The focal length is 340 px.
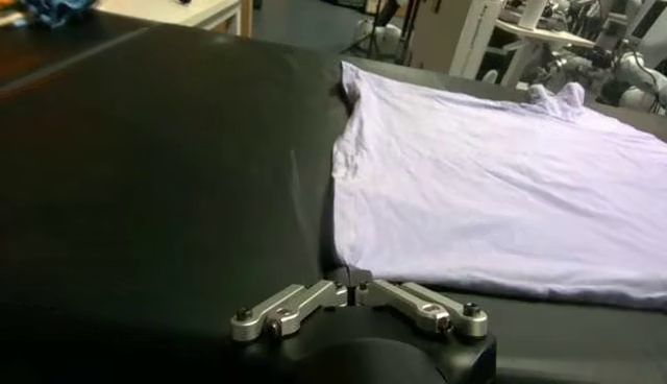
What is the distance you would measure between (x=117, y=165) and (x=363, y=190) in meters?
0.212

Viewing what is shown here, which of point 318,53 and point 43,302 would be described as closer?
point 43,302

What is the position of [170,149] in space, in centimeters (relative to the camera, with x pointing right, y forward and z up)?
(-15.3, 31.9, 4.1)

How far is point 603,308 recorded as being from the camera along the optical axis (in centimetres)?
25.4

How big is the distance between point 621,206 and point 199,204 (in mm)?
432

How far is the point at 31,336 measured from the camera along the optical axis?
0.171 metres

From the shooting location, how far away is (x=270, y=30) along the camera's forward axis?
3.790 meters

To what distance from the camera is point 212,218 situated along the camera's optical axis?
0.258 meters

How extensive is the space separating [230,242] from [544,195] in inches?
12.52

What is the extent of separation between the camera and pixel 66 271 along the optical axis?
0.665 feet

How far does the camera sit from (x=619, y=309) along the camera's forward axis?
256 mm

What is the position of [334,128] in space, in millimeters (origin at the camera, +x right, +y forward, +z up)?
(0, 406, 76)

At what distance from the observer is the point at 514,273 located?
25.8 centimetres

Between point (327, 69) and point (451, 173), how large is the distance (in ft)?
1.009

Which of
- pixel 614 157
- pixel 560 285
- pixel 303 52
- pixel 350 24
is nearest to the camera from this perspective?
pixel 560 285

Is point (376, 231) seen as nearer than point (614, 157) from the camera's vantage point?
Yes

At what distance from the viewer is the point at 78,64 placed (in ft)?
1.425

